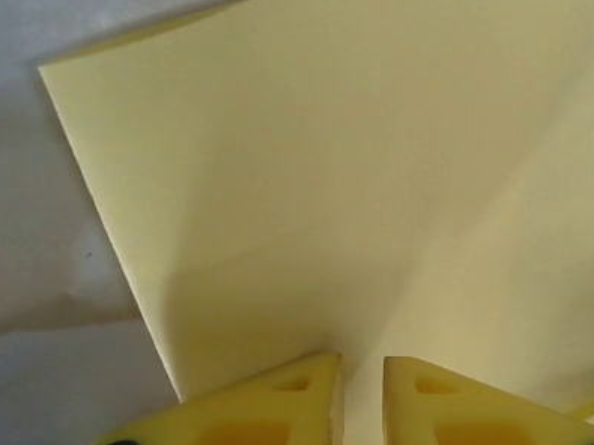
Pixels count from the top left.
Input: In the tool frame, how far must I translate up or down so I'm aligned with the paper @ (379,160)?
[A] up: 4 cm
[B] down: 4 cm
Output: [A] up: 4 cm
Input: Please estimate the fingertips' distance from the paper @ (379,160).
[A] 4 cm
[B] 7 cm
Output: [A] 4 cm
